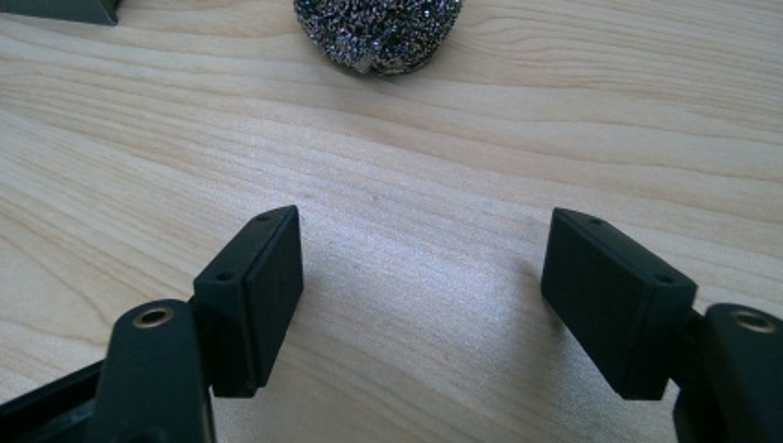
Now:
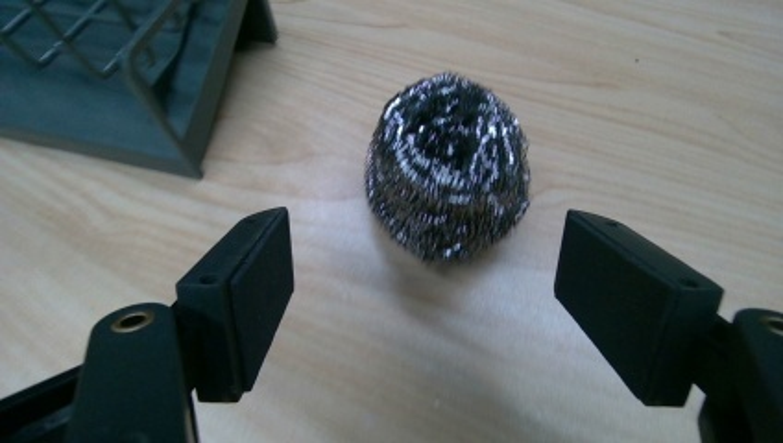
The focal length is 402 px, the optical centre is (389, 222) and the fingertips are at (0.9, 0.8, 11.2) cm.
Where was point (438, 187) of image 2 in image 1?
out of view
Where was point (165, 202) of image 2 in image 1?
[72, 45]
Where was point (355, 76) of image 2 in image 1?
out of view
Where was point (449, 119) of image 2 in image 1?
out of view
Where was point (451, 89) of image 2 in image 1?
out of view
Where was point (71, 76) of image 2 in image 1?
out of view
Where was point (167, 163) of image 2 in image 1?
[76, 12]
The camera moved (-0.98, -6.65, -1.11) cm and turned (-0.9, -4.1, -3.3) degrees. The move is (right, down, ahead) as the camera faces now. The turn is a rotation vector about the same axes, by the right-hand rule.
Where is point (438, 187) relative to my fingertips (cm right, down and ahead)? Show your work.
Same point in image 1: out of view, so can't triangulate
Depth by eye: about 11.5 cm
Right of the camera = (x - centre x) * depth / focal length = (438 - 389) * 11.5 / 402 = 1.4 cm
Down from the camera = (y - centre y) * depth / focal length = (187 - 222) * 11.5 / 402 = -1.0 cm
Offset = (right, down, depth) - fingertips = (1.4, -1.0, 11.5) - (0.9, 0.8, 11.2) = (0.5, -1.8, 0.3) cm
Between the fingers? maybe
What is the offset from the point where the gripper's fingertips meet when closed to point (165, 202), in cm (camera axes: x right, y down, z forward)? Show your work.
Same point in image 1: (72, 45)
Lens distortion: small
Without the rotation = (72, 45) rotated by (0.9, 4.1, 3.3) degrees = (124, 30)
Parallax in y = 30 - 202 = -172 px
Pixels from centre = 30 - 222 = -192 px
Depth = (focal length * move down - pixels from centre * move ahead) / parallax = (402 * (-6.65) - (-192) * (-1.11)) / (-172) = (-2673.3 - 213.12) / (-172) = -2886.42 / (-172) = 16.8 cm
Right of the camera = (x - centre x) * depth / focal length = (165 - 389) * 16.8 / 402 = -9.4 cm
Down from the camera = (y - centre y) * depth / focal length = (202 - 222) * 16.8 / 402 = -0.8 cm
Offset = (right, down, depth) - fingertips = (-9.4, -0.8, 16.8) - (0.9, 0.8, 11.2) = (-10.3, -1.6, 5.6) cm
Between the fingers? no
